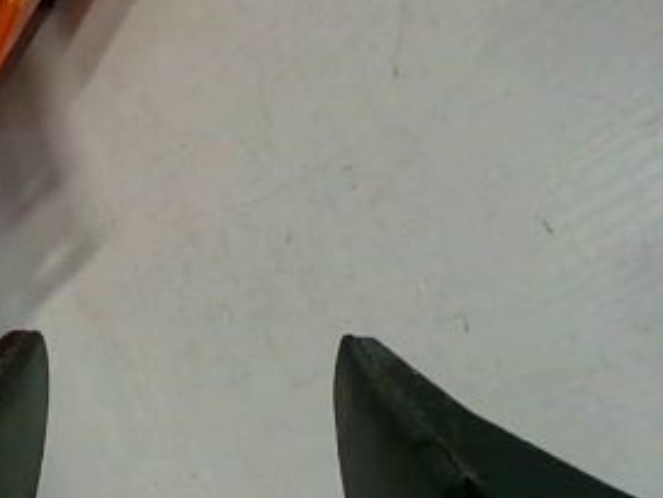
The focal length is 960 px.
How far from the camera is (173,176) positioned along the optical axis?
0.350 metres

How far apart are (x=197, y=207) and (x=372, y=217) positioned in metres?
0.090

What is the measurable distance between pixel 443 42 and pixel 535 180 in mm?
42

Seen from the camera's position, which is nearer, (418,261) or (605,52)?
(605,52)

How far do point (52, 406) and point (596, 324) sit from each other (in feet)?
1.081

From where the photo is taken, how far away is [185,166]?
34.3 centimetres

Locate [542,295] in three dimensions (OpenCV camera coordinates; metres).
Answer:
(0.049, 0.011, 0.236)

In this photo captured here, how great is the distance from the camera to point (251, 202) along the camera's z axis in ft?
1.037

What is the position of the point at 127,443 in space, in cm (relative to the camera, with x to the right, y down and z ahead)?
(-9.1, 8.6, 41.9)

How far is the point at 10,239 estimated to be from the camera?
479 mm

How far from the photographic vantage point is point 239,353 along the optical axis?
339 mm

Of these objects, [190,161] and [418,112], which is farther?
[190,161]

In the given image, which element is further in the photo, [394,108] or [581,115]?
[394,108]

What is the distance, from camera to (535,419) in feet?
0.803

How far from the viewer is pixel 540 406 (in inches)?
9.59

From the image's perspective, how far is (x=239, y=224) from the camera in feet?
1.065

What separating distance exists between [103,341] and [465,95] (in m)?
0.237

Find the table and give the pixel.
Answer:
(588, 1)
